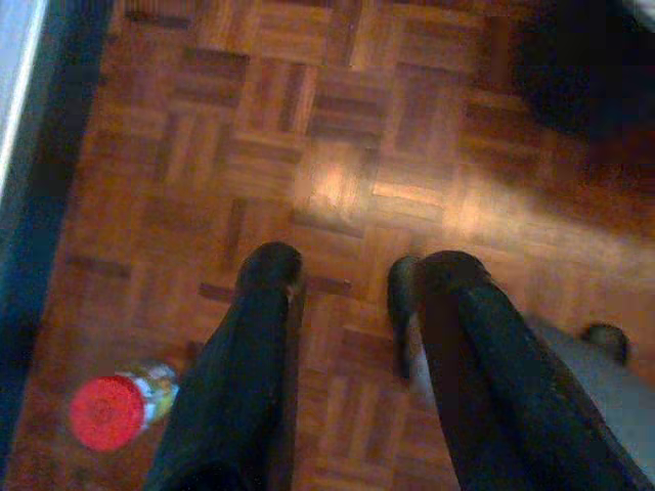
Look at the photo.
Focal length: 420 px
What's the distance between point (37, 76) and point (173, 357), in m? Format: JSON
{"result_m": 0.483}
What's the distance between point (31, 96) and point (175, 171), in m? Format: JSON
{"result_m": 0.228}
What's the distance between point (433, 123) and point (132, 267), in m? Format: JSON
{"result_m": 0.551}
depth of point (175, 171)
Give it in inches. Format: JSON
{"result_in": 27.3}
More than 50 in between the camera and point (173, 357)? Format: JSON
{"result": false}
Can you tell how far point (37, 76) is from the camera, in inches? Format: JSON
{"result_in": 24.4}
